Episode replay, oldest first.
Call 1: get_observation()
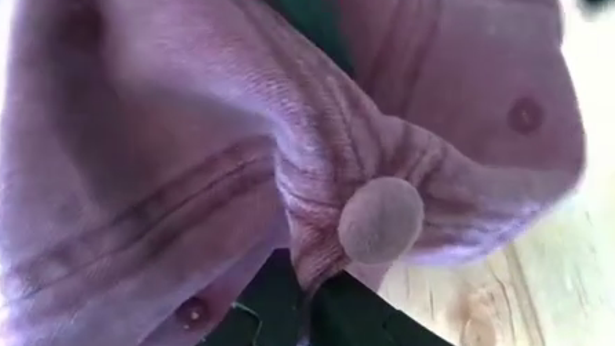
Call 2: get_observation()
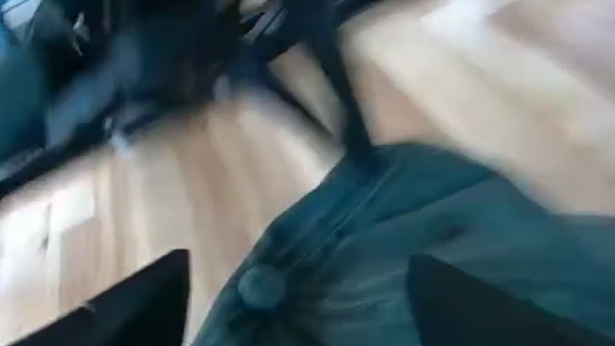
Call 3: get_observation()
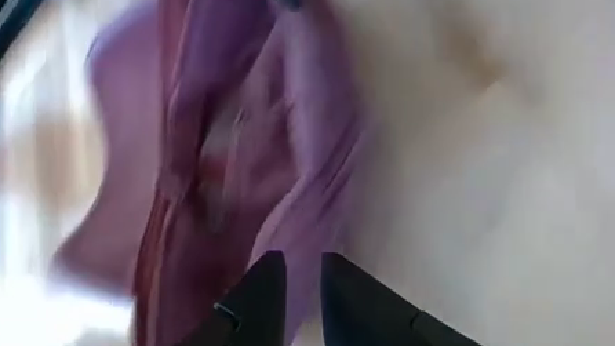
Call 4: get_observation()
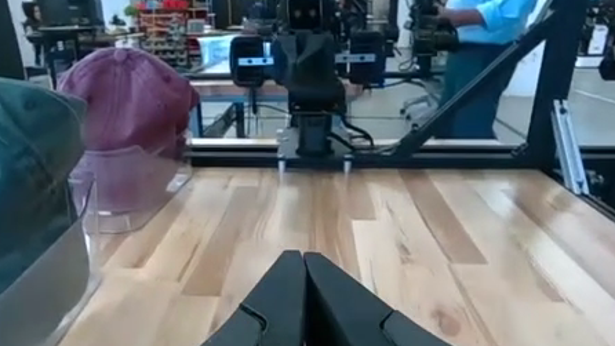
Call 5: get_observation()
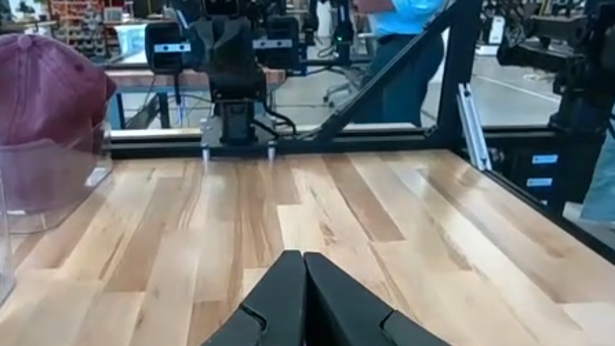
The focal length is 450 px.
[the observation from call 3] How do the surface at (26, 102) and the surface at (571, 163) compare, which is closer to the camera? The surface at (571, 163) is nearer the lens.
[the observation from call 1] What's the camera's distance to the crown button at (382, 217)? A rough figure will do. Roughly 8 centimeters.
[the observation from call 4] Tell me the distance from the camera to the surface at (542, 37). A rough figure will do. The depth is 67 centimeters.
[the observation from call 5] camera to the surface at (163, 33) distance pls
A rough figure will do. About 55 centimeters from the camera.
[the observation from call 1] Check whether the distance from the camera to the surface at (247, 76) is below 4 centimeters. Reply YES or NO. NO
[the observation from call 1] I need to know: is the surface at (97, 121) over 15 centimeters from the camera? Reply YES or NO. NO
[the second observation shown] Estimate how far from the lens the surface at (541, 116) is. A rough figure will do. I'd estimate 28 centimeters.
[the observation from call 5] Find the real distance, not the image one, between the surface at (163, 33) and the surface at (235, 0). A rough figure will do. Close to 10 centimeters.
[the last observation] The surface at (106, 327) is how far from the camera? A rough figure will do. Around 33 centimeters.
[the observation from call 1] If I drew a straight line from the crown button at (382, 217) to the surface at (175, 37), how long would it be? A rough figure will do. My estimate is 6 centimeters.
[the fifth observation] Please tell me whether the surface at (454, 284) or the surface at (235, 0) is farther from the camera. The surface at (235, 0) is deeper.
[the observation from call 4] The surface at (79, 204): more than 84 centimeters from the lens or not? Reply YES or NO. NO
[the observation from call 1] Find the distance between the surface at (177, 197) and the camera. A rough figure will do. Its depth is about 10 centimeters.
